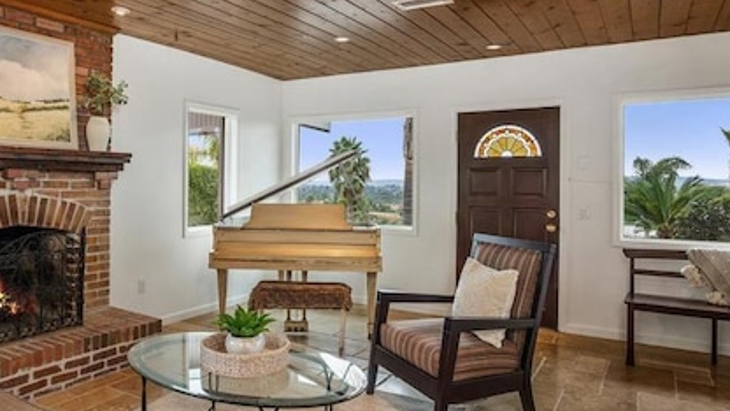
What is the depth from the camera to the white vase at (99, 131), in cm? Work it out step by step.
Edges: (97, 115), (97, 152)
Actual size parallel to the image plane: about 27.5 cm
Size in pixels = 152 - 115 = 37 px
Focal length: about 570 px
Distance = focal length * actual size / size in pixels = 570 * 27.5 / 37 = 423.6 cm
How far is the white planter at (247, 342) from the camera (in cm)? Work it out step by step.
Edges: (224, 343), (265, 344)
Actual size parallel to the image plane: about 18.8 cm
Size in pixels = sqrt((265 - 224)^2 + (344 - 343)^2) = 41 px
Distance = focal length * actual size / size in pixels = 570 * 18.8 / 41 = 261.4 cm
